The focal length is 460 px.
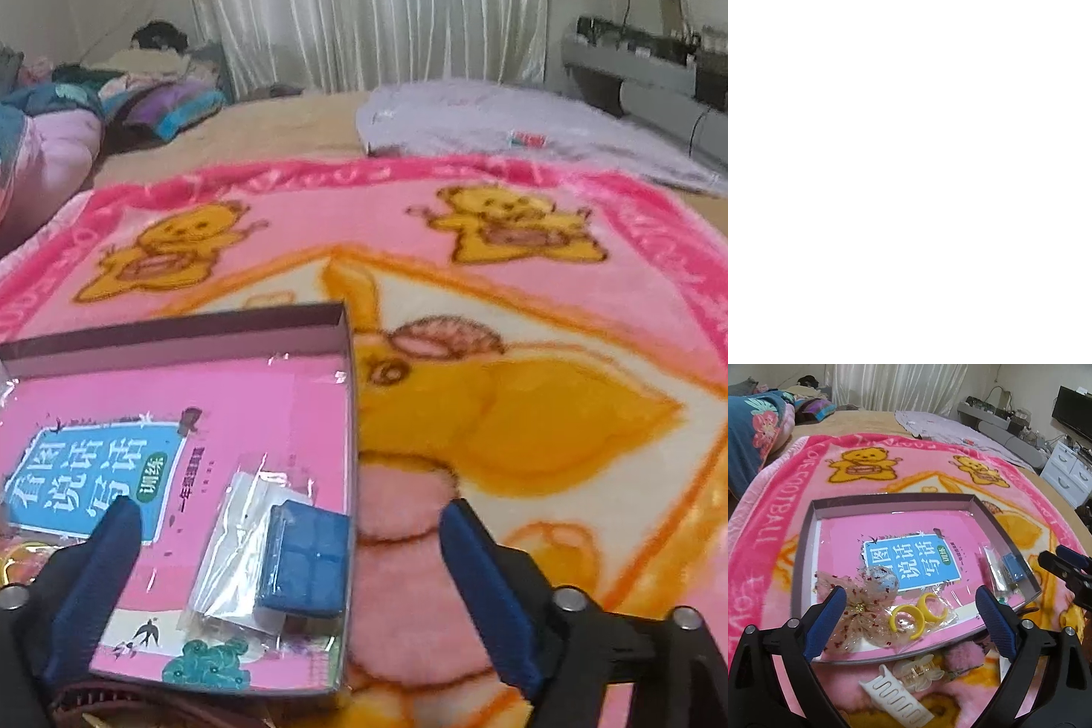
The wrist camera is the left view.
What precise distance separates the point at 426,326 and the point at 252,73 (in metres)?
2.559

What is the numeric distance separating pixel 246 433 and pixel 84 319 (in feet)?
0.795

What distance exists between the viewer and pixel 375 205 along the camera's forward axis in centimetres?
50.2

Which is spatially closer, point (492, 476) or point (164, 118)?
point (492, 476)

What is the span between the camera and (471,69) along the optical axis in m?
2.201

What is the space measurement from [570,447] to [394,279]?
20.5cm

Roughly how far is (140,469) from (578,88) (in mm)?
3056

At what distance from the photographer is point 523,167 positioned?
57.1cm

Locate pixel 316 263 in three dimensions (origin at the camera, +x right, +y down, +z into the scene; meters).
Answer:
(-0.042, -0.092, 0.408)

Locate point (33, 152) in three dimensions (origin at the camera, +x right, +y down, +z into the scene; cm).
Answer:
(-49.0, -34.1, 51.2)

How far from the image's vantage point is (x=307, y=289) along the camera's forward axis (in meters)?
0.373

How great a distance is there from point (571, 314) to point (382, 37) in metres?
2.469

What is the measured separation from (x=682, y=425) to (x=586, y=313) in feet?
0.399

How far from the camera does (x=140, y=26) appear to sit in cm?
184.7

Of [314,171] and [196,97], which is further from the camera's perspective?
[196,97]

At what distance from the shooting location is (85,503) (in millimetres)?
212

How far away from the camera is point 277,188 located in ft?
1.868

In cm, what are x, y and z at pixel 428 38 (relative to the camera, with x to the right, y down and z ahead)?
(43.7, -181.5, 207.8)

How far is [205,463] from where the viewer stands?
0.764 ft

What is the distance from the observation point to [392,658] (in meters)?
0.159

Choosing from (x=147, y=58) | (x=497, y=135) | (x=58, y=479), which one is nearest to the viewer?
(x=58, y=479)

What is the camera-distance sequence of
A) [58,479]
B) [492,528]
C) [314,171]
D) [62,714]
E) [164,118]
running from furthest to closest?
[164,118], [314,171], [58,479], [492,528], [62,714]
